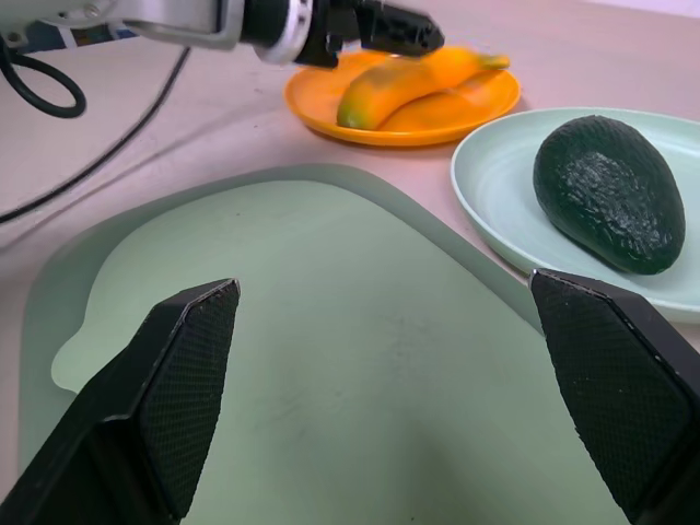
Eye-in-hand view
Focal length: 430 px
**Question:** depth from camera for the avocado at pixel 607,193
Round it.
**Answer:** Approx. 21 centimetres

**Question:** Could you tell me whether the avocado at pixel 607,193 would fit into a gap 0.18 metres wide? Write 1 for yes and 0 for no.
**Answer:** 1

